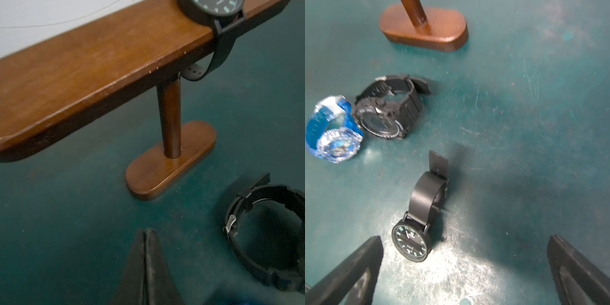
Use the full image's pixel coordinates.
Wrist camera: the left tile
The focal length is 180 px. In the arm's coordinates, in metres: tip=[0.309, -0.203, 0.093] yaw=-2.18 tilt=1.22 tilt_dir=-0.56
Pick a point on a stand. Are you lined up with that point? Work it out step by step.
Stand: pixel (85, 66)
Going straight down, the gripper lands at: (159, 270)
Offset right in the image ≈ -0.020 m
Offset up in the image ≈ 0.057 m
Image right, in the arm's axes = (cos(yaw), sin(yaw)) = (cos(-2.18), sin(-2.18)) = (-0.572, -0.820)
Image up, in the arm's axes = (-sin(yaw), cos(yaw)) = (0.820, -0.572)
Move = offset right × image right + offset up × image up = -0.020 × (-0.572, -0.820) + 0.057 × (0.820, -0.572) = (0.058, -0.016) m
Target = tip + move = (0.309, -0.203) + (0.058, -0.016) = (0.367, -0.219) m
Length of the move = √(0.058² + (-0.016)²) = 0.060 m
Lined up (within 0.02 m)? 0.060 ≥ 0.02, so no
